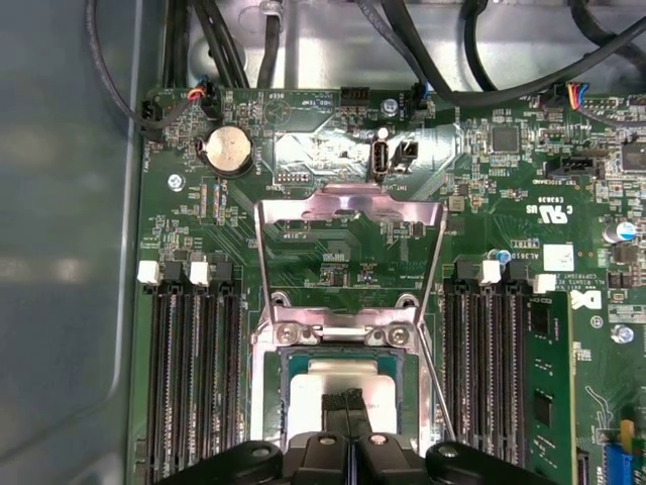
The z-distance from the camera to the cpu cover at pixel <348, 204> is 17.2 cm.
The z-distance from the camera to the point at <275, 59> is 19.8 cm.
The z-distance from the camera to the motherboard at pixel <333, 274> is 17.4 cm.
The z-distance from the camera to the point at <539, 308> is 15.6 cm.
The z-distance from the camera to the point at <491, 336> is 16.7 cm.
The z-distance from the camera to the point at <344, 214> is 17.5 cm.
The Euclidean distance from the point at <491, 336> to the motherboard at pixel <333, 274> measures 7.1 cm.
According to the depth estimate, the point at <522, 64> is 19.5 cm from the camera.
